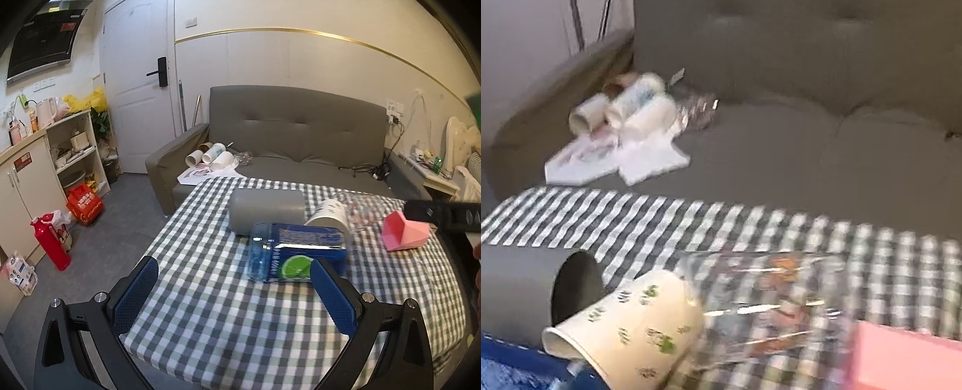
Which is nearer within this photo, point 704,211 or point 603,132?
point 704,211

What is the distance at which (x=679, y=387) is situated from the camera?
250 millimetres

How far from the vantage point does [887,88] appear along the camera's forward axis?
0.960m

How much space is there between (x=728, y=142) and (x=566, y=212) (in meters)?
0.553

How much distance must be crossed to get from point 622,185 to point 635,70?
49.4 centimetres

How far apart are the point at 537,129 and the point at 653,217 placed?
2.208ft

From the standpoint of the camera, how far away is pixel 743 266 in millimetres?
247

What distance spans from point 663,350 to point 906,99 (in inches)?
35.91

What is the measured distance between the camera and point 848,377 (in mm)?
202

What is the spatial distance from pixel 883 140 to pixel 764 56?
362 millimetres

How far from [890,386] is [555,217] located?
349mm

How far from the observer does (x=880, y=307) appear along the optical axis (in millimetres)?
282

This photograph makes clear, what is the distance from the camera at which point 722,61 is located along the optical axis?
1093 mm

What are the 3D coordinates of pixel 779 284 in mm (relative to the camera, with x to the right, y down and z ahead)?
(32, 49, 238)

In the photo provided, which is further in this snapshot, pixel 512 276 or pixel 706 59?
pixel 706 59

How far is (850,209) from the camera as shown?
717 mm

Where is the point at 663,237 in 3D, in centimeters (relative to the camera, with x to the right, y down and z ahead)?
(-5.0, 3.6, 37.3)

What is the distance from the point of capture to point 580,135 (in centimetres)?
104.9

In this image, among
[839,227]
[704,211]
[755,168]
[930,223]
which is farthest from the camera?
[755,168]

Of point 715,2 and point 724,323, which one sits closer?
point 724,323

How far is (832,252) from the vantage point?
0.334 meters

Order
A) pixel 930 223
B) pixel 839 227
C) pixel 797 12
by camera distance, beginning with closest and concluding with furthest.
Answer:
pixel 839 227 → pixel 930 223 → pixel 797 12

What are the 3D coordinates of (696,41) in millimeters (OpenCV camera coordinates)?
(-71, -402, 1098)
